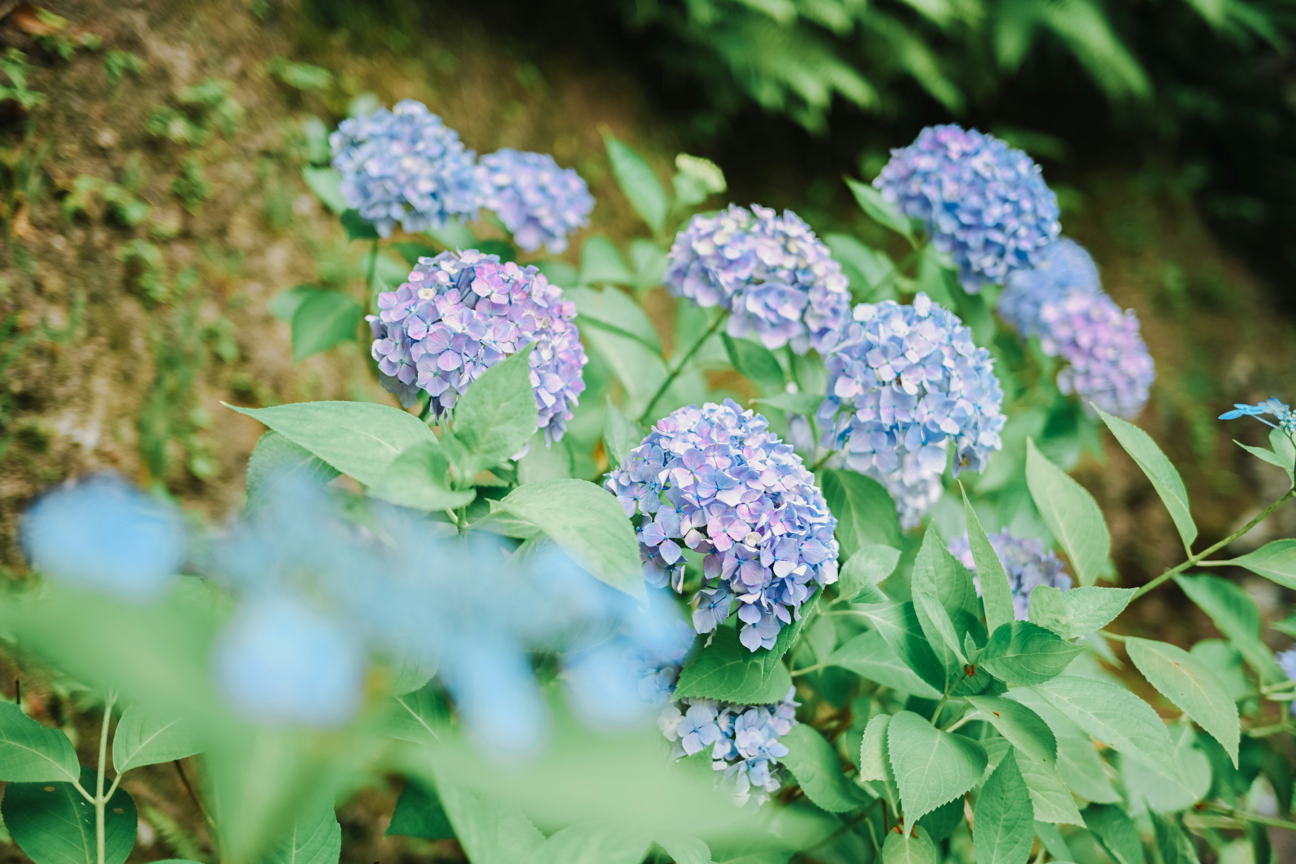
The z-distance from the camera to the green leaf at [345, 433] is 0.519 m.
